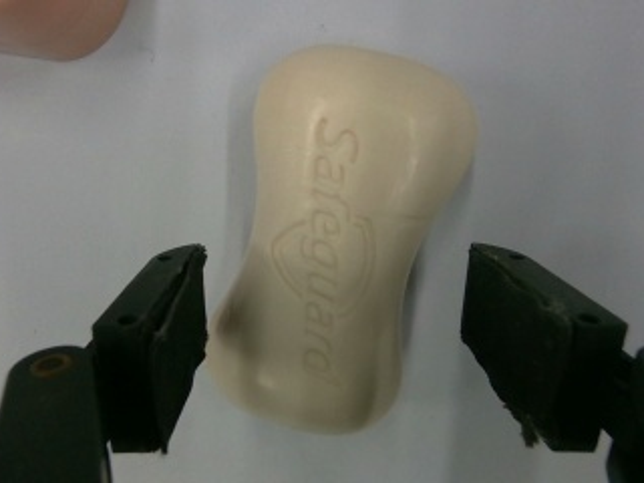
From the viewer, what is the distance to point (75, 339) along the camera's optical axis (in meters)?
0.135

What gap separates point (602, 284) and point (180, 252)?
0.115 m

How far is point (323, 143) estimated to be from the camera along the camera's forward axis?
0.096 metres

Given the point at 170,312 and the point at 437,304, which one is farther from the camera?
the point at 437,304

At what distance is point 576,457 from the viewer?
133 mm

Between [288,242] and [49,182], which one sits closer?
[288,242]

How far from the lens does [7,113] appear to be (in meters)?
0.125

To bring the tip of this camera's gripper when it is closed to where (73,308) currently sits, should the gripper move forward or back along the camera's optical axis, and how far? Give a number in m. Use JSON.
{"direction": "forward", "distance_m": 0.019}

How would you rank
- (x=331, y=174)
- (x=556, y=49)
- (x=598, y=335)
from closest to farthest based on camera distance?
(x=598, y=335) < (x=331, y=174) < (x=556, y=49)

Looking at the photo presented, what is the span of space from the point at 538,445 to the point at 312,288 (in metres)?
0.090

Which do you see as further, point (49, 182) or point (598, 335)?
point (49, 182)

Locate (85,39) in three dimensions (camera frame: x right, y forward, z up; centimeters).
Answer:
(-6.3, 11.3, 5.4)

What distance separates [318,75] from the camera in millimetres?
97

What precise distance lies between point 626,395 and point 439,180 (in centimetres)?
5.3

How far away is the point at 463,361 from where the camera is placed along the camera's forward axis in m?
0.131

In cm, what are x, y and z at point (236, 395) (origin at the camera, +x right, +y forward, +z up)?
(-2.2, 10.9, -3.9)

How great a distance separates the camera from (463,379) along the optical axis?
0.132 meters

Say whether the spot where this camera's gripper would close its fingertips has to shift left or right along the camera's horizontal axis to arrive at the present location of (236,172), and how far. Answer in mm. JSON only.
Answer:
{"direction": "left", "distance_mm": 28}

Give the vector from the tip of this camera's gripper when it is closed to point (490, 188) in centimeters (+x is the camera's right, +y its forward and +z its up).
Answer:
(4.3, 0.9, 2.2)

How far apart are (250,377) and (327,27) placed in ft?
0.309

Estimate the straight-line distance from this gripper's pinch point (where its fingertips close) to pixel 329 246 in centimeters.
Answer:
1.6

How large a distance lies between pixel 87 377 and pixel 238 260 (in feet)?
0.229

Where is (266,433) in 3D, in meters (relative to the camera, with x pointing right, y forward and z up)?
(-0.018, 0.137, -0.061)

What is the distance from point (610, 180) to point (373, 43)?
0.244 feet

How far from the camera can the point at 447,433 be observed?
0.442 ft

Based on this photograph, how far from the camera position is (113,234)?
0.129 meters

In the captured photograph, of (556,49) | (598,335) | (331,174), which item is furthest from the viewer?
(556,49)
